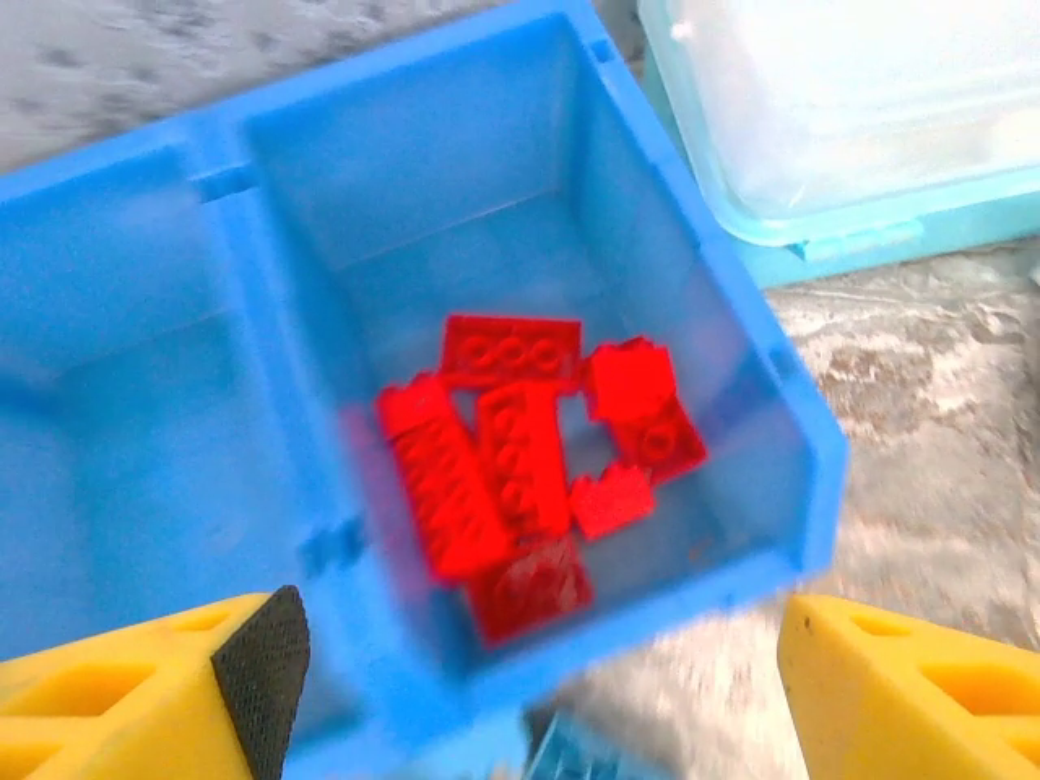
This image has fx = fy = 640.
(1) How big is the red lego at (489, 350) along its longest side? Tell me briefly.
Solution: I'd say 62 mm.
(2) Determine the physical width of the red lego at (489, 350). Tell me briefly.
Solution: I'd put it at 30 mm.
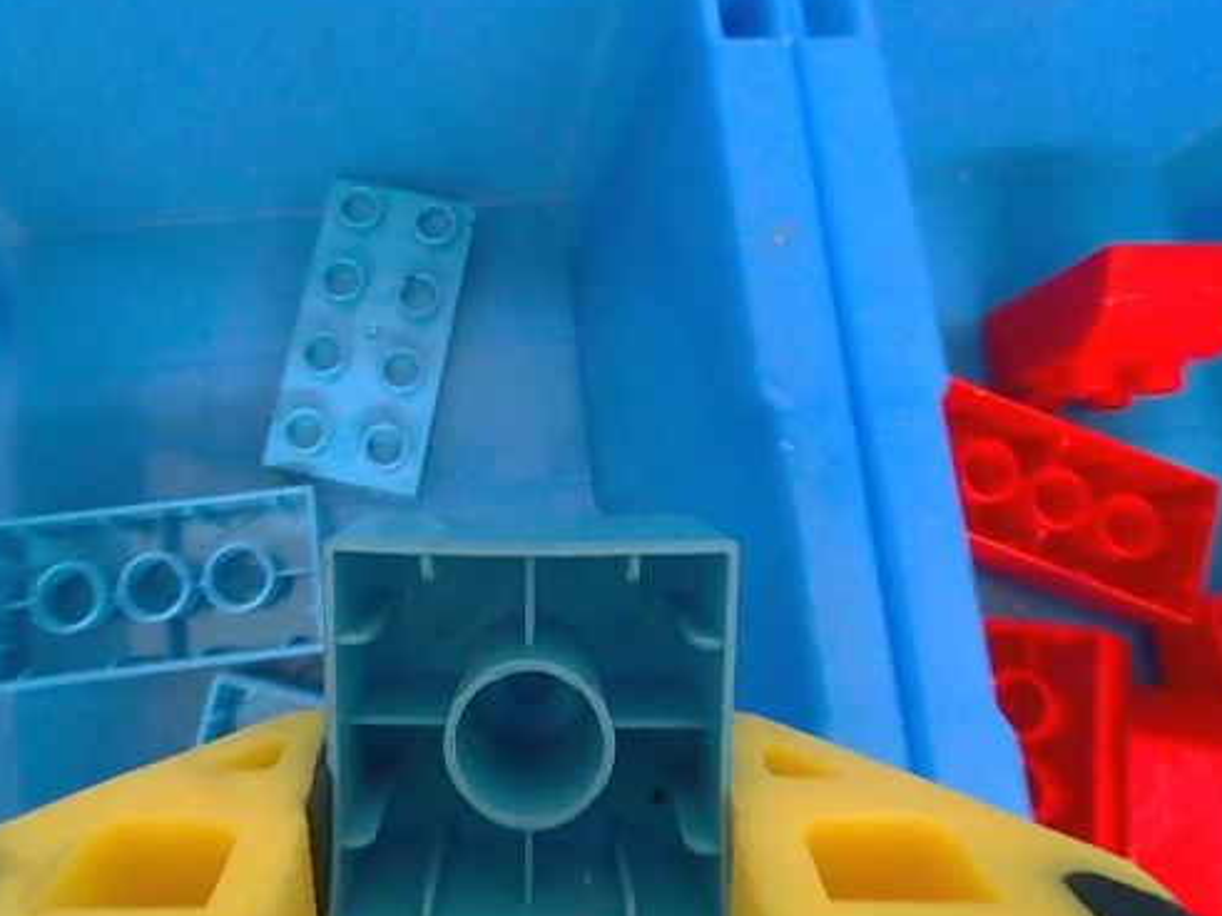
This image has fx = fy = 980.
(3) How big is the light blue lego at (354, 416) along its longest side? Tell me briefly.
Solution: I'd say 64 mm.
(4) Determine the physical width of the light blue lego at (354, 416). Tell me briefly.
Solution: I'd put it at 31 mm.
